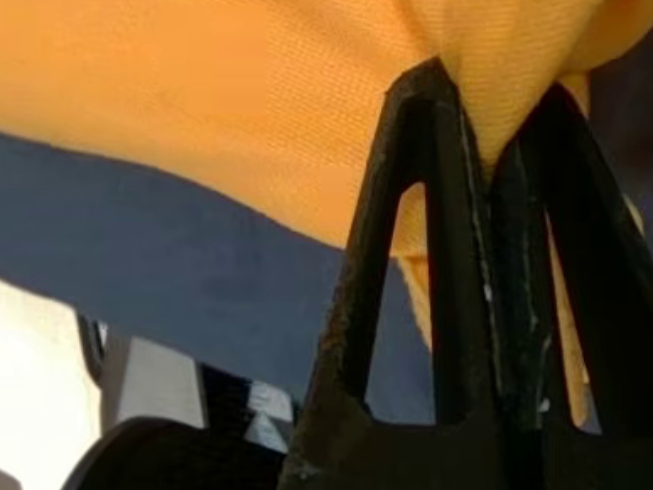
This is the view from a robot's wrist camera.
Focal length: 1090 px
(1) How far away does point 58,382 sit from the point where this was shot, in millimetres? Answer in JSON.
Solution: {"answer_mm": 1331}
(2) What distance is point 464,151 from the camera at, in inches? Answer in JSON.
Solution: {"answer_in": 4.6}
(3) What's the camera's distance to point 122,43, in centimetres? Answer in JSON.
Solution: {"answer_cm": 17.5}
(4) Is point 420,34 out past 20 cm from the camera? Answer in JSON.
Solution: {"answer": false}
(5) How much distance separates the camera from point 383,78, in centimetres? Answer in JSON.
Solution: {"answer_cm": 14.7}
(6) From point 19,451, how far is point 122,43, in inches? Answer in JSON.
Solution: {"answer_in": 53.1}
